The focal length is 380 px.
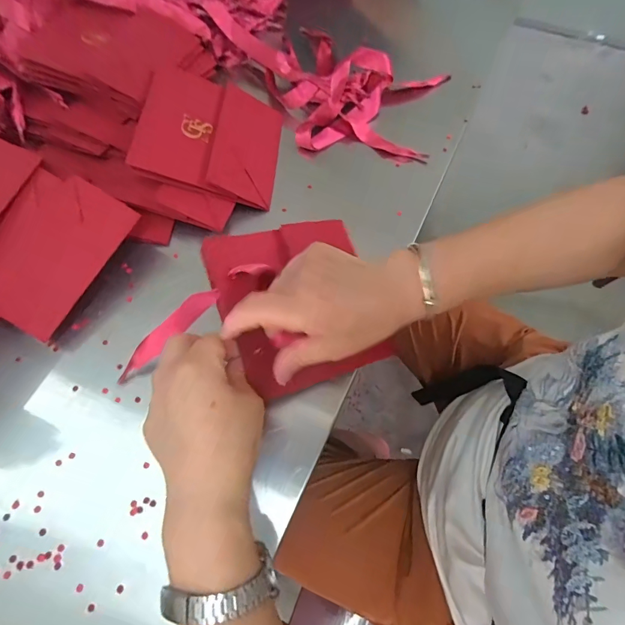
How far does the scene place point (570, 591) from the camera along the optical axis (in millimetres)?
188

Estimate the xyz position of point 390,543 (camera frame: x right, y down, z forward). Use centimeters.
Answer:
(8.7, 25.8, 42.5)

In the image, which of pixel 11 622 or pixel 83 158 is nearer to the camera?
pixel 11 622

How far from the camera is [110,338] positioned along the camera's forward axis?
350mm

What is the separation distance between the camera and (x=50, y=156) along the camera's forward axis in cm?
40.7

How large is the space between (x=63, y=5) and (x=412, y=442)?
3.647 ft

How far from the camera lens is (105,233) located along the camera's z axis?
13.65 inches

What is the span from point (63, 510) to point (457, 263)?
0.36 meters

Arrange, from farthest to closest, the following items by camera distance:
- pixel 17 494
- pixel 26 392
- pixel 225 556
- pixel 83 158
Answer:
pixel 83 158
pixel 26 392
pixel 17 494
pixel 225 556

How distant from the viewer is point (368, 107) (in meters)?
0.45

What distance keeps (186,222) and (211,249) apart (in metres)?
0.08

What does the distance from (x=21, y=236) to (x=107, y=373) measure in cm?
14.3

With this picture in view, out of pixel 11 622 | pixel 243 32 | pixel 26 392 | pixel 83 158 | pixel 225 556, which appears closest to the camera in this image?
pixel 225 556

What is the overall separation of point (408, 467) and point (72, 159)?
0.53 metres

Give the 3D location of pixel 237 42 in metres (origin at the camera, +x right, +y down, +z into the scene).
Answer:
(-0.093, -0.335, 0.471)

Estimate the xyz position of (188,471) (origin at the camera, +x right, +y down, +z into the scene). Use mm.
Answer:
(-71, 91, 217)

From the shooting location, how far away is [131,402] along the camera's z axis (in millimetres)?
327

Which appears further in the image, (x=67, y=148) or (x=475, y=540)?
(x=67, y=148)

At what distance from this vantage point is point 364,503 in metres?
0.44

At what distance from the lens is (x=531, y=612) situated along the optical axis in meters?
0.21

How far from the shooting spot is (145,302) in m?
0.36

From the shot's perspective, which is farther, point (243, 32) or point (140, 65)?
point (243, 32)

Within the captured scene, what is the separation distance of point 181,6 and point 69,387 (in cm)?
45.1
